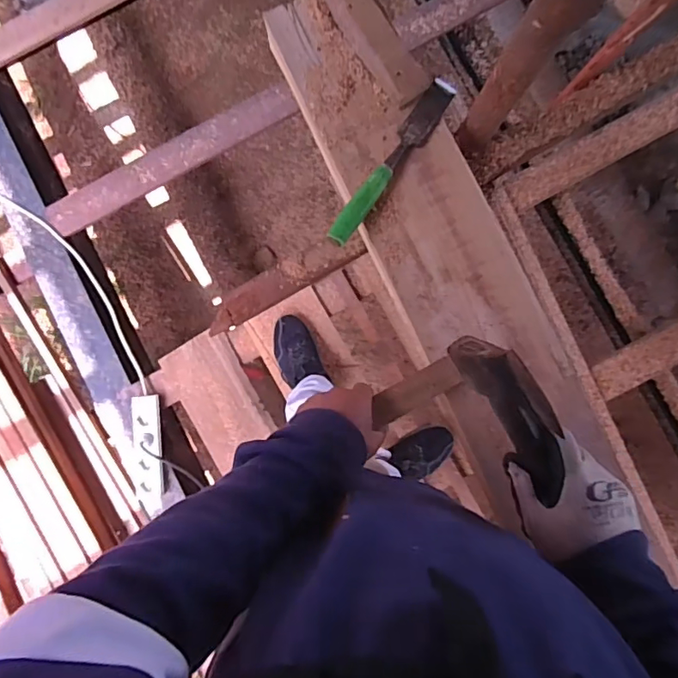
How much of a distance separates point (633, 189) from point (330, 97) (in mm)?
2184

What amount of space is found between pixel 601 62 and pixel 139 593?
0.78 meters

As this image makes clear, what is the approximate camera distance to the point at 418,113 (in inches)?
24.60

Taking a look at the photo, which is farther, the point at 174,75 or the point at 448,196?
the point at 174,75

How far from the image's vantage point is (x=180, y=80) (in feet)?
8.13

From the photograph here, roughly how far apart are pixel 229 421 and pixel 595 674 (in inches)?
43.57

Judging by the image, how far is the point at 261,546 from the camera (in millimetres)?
408

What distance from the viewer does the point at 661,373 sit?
1361mm

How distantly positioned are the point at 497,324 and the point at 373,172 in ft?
0.76

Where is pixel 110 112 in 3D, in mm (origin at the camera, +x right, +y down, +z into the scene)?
(-1084, -1077, 2438)

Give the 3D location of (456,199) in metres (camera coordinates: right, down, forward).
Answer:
(0.141, -0.167, 0.625)

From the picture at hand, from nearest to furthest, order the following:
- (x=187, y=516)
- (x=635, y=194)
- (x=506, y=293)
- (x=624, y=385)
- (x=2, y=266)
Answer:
(x=187, y=516), (x=506, y=293), (x=624, y=385), (x=2, y=266), (x=635, y=194)

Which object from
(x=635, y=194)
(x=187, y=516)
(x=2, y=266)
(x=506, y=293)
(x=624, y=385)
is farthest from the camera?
(x=635, y=194)

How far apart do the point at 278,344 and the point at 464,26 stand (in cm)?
103.9

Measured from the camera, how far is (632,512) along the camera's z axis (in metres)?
0.43

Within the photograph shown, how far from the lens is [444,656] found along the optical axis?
0.26 meters

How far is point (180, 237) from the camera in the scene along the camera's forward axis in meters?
2.37

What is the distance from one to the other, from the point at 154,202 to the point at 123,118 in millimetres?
466

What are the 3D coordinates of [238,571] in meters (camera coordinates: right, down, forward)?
(-0.072, 0.166, 0.383)

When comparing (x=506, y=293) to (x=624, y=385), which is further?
(x=624, y=385)

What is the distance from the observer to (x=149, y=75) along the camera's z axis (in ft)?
8.12

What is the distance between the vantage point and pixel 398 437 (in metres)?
1.32

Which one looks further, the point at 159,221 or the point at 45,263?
the point at 159,221
